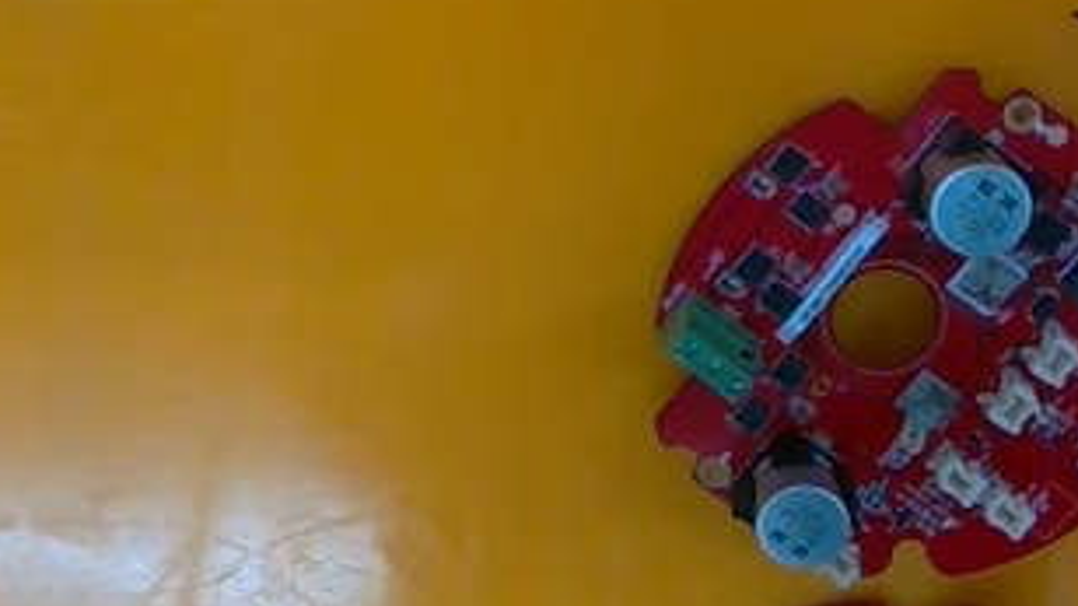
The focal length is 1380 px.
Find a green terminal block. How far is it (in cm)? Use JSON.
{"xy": [701, 338], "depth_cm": 23.1}
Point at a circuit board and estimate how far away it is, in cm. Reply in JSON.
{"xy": [1051, 369], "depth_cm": 23.4}
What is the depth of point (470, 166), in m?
0.24
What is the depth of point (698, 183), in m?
0.24
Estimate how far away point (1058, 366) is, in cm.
23.4
